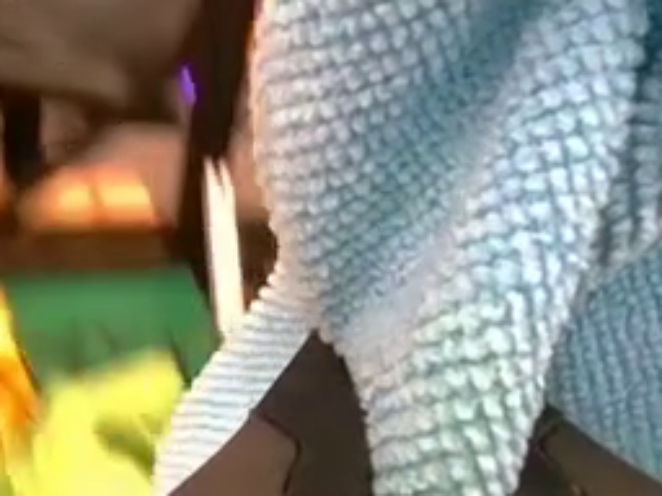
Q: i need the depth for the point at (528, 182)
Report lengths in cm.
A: 7.4 centimetres.
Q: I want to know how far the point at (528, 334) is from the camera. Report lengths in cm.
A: 7.2 centimetres.
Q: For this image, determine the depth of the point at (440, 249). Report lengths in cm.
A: 7.9 centimetres.
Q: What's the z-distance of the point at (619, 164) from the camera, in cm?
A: 8.0 centimetres.
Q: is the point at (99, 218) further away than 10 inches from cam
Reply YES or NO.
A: YES.
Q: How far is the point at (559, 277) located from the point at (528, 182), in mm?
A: 9 millimetres.
